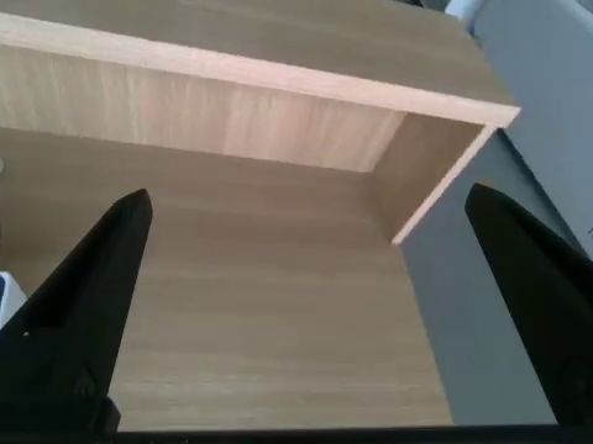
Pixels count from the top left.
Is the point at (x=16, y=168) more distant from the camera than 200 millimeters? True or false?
true

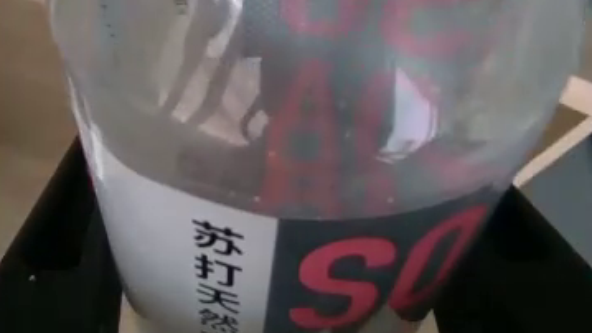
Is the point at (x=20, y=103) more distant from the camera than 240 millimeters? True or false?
true

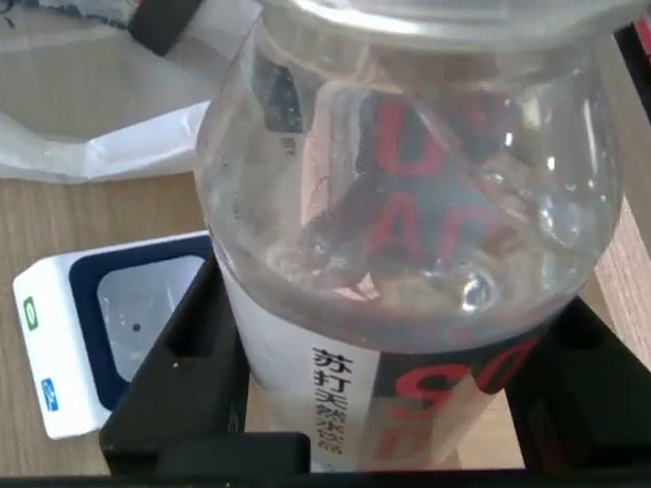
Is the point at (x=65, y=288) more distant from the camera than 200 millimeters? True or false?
true

